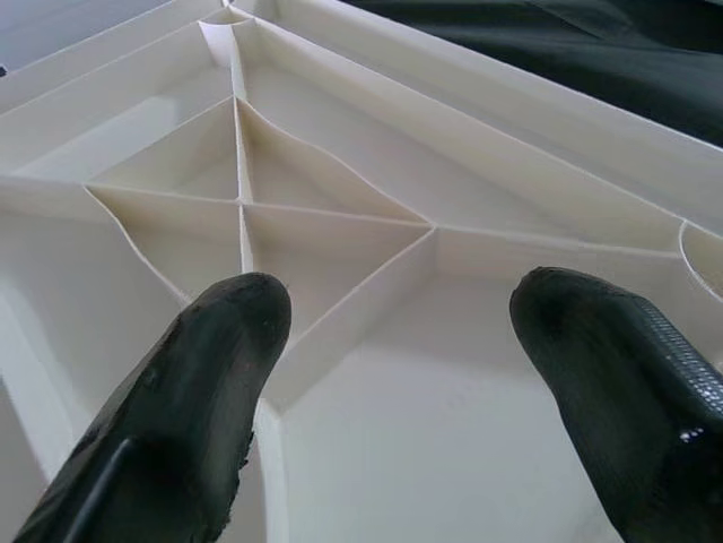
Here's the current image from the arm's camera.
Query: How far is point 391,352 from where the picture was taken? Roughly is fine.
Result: Roughly 0.14 m
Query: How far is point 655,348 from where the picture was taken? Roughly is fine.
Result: Roughly 0.06 m
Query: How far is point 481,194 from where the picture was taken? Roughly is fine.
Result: Roughly 0.17 m
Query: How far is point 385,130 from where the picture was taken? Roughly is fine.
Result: Roughly 0.21 m
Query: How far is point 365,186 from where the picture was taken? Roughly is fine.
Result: Roughly 0.17 m
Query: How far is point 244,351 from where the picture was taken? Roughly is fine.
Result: Roughly 0.08 m
